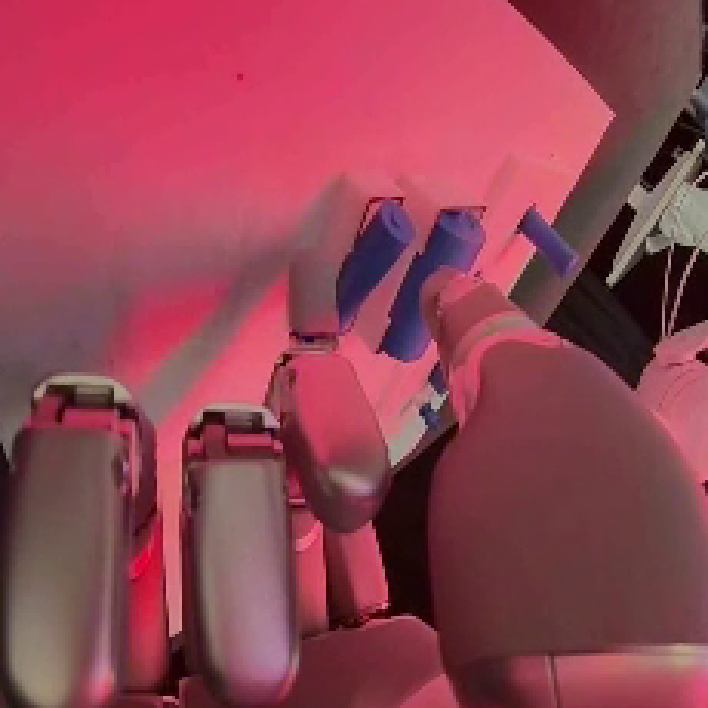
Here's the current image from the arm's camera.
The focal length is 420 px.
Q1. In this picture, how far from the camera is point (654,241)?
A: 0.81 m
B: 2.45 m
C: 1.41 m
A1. C

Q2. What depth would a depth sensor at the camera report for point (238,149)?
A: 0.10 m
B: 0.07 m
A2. A

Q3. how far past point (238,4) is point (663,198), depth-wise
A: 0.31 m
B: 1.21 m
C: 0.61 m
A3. B

